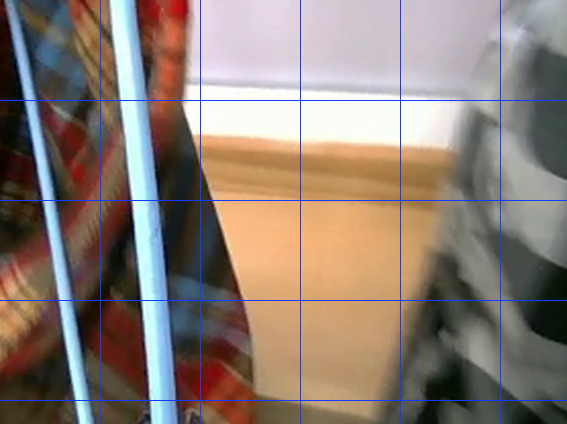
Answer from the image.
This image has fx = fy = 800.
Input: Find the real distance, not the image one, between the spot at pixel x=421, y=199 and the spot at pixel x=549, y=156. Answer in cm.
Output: roughly 40.3 cm
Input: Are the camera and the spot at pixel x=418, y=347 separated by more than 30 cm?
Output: Yes.
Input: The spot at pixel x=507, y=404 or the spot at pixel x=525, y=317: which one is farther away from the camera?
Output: It would be the spot at pixel x=507, y=404.
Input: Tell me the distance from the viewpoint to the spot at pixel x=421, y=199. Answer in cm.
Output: Roughly 61.3 cm from the viewpoint.
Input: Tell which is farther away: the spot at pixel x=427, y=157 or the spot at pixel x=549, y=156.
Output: The spot at pixel x=427, y=157, by depth.
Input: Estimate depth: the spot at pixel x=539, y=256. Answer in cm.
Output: Its depth is about 24.1 cm.
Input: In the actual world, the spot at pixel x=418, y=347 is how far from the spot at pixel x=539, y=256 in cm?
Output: ~19.2 cm
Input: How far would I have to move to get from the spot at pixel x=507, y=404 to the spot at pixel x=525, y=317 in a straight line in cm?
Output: It comes to 8.7 cm.
